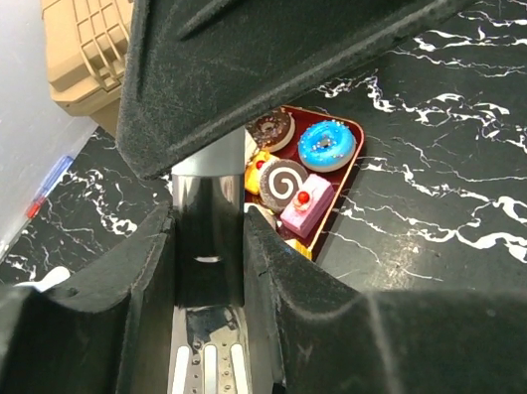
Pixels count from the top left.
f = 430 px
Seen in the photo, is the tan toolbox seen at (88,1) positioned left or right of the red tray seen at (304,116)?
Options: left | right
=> left
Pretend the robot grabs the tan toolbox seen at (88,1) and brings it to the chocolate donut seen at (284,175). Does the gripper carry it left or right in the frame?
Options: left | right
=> right
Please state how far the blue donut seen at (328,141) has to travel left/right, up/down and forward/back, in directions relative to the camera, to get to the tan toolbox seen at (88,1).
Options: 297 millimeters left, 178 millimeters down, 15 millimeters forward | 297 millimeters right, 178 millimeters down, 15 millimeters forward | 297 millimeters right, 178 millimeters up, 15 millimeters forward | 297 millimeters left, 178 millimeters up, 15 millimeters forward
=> 297 millimeters left, 178 millimeters up, 15 millimeters forward
